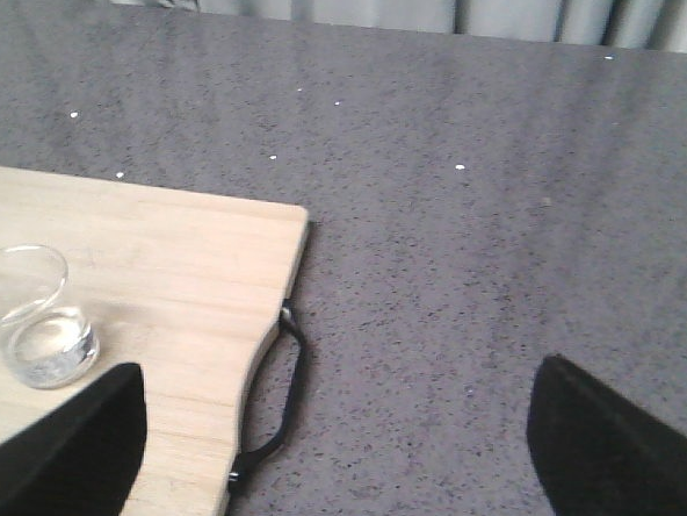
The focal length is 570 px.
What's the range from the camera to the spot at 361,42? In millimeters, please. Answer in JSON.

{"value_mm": 615}

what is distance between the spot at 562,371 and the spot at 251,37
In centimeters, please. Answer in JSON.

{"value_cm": 58.7}

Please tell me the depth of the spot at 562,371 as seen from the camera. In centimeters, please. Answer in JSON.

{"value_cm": 10.7}

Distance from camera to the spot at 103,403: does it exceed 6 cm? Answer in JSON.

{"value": true}

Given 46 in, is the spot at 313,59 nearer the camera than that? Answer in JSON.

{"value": true}

